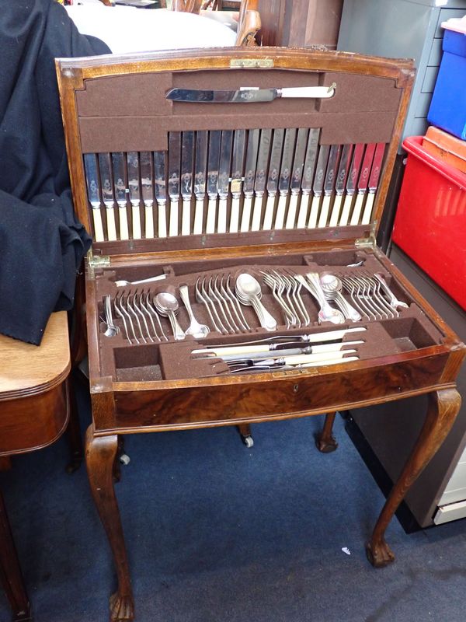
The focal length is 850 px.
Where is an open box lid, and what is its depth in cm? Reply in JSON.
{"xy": [150, 122], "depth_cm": 165.1}
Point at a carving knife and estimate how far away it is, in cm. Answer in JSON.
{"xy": [248, 95], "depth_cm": 166.1}
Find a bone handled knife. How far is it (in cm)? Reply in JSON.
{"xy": [186, 179], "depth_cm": 175.6}
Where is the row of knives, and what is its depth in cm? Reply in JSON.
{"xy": [233, 184], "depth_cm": 178.5}
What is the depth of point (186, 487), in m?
2.157
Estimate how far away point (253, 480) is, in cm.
219.0
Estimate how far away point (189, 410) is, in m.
1.533
